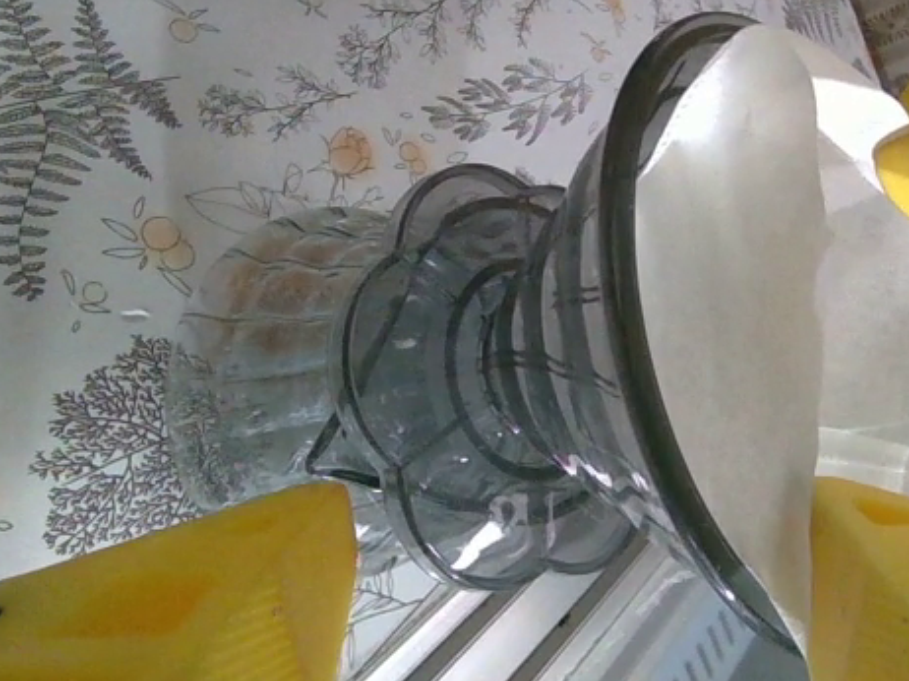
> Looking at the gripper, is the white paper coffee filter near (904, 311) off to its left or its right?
right
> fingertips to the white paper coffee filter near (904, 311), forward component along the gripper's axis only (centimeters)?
5.2 centimeters
